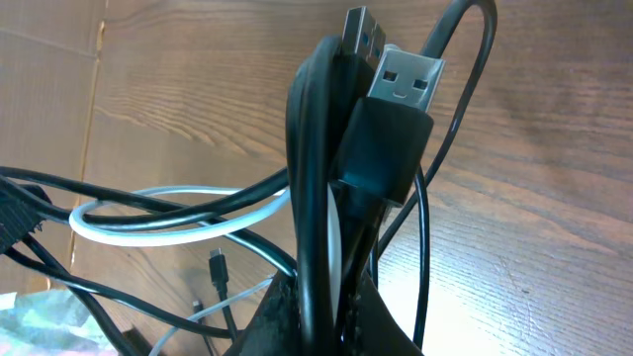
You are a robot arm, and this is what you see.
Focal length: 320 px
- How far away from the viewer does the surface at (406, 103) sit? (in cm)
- 8.3 cm.
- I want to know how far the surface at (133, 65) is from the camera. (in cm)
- 65.9 cm.
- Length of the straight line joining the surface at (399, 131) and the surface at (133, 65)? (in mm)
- 735 mm.
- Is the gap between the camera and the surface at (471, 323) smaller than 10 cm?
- No.
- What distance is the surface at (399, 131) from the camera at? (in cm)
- 7.8 cm.
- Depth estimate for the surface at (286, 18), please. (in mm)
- 403 mm.
